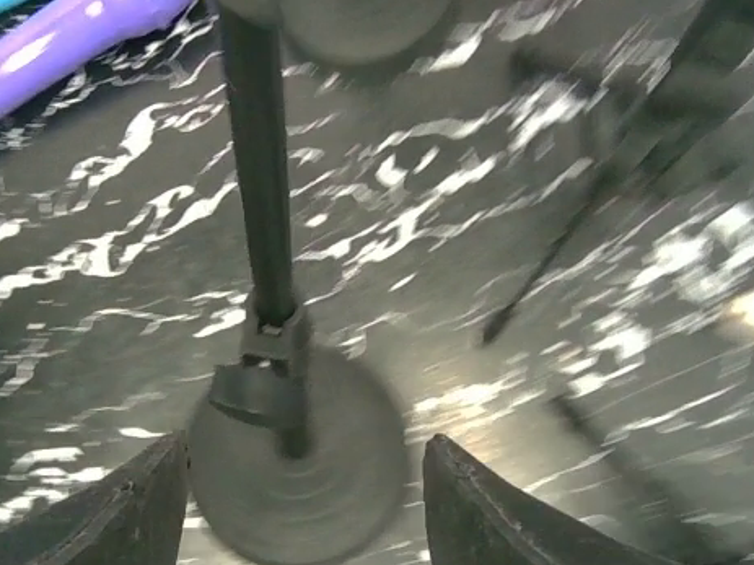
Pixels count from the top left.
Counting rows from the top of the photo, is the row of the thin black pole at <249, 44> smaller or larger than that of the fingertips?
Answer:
smaller
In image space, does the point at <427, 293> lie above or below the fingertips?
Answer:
above
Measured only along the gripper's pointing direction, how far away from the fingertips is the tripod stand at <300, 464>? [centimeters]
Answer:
9.9 cm
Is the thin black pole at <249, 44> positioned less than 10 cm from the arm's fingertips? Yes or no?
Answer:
yes
